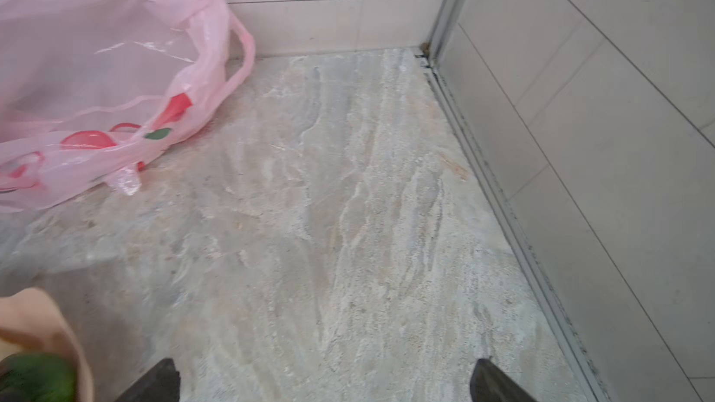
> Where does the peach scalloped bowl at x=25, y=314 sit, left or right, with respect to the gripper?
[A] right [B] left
[B]
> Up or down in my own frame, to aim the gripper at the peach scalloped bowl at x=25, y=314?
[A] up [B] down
[B]
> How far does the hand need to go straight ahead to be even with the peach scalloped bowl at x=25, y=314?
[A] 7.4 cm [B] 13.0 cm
[B]
